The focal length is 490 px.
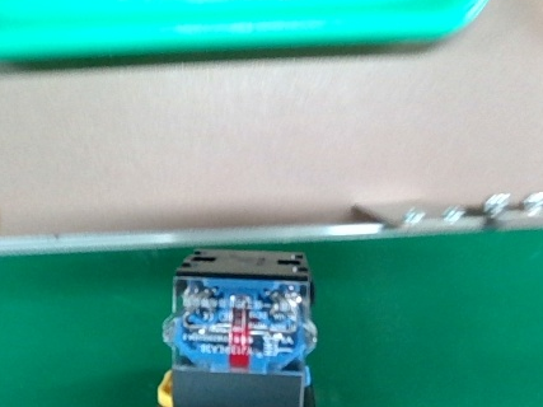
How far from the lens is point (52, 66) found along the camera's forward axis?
0.232m

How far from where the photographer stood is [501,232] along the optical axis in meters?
0.172

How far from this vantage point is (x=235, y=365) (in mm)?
117

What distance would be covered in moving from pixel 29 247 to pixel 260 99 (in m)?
0.119

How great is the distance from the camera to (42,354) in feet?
0.570

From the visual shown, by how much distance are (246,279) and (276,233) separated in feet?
0.182

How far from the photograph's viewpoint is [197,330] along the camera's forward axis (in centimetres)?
12.0

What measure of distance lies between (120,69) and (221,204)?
0.257ft

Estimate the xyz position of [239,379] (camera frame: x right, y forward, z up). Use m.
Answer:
(-0.008, 0.117, -0.043)

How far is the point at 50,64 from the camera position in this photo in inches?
9.11

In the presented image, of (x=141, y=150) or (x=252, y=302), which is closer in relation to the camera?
(x=252, y=302)

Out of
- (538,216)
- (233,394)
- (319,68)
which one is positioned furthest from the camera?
(319,68)

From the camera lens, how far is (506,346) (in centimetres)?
17.7

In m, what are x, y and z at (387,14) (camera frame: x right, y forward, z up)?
(0.049, 0.211, 0.080)

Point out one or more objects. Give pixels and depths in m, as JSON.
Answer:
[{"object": "relay", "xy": [238, 340], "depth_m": 0.119}]

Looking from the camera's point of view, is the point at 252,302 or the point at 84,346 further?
the point at 84,346

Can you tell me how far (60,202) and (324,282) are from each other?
5.54 inches

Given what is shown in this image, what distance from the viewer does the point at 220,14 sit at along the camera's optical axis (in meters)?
0.218
